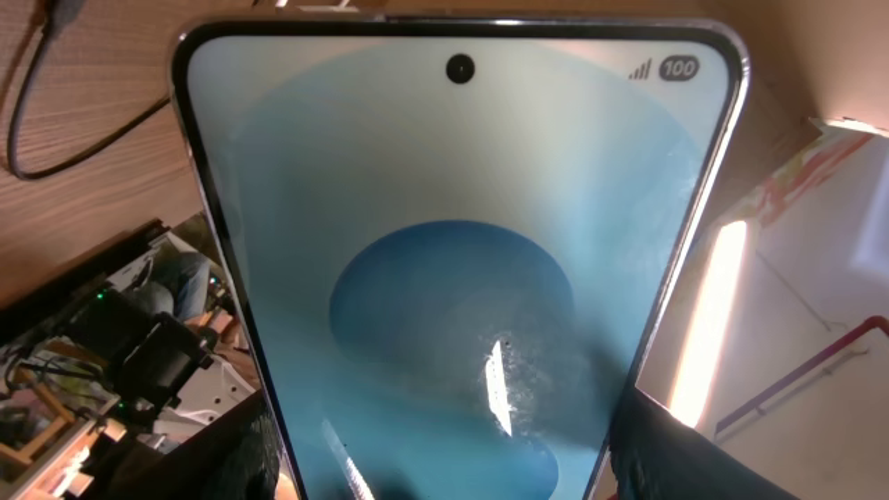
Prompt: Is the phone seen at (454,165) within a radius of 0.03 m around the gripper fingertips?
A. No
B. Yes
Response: A.

